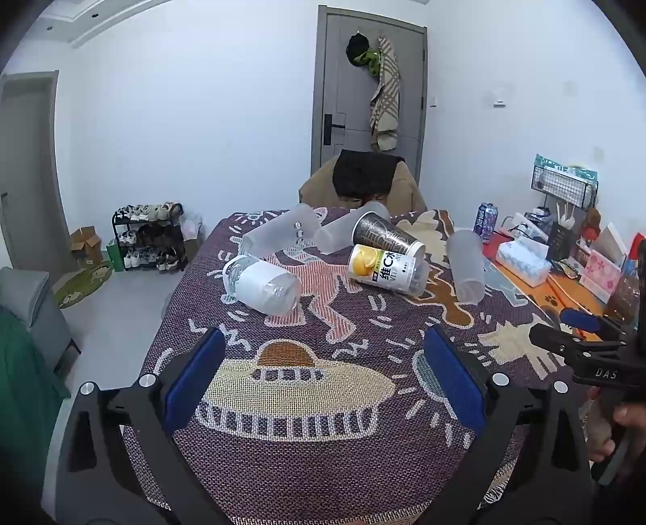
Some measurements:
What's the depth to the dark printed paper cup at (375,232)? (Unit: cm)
47.9 cm
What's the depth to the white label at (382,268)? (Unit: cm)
38.4 cm
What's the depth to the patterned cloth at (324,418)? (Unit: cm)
21.2 cm
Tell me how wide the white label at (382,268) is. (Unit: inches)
2.3 in
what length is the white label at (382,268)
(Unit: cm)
10.4 cm
